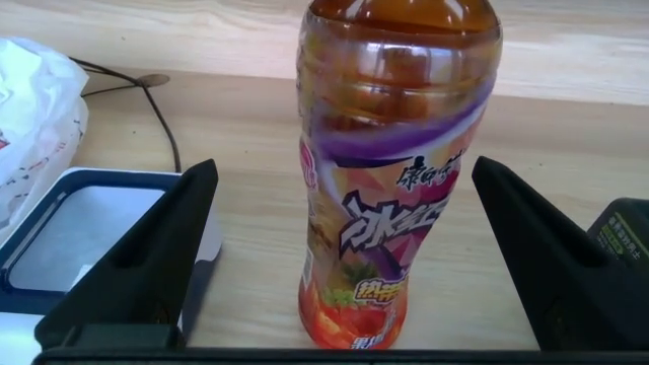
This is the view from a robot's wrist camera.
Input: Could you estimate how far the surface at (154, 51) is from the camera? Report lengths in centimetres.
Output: Depth: 49.1 centimetres.
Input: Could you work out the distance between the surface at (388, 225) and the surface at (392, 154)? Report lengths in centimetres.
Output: That's roughly 3.2 centimetres.
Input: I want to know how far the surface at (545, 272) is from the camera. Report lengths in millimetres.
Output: 84 millimetres.
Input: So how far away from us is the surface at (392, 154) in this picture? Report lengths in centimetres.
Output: Estimated at 9.2 centimetres.
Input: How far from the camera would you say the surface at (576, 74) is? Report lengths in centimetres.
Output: 43.9 centimetres.
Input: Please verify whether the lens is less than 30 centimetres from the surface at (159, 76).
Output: no
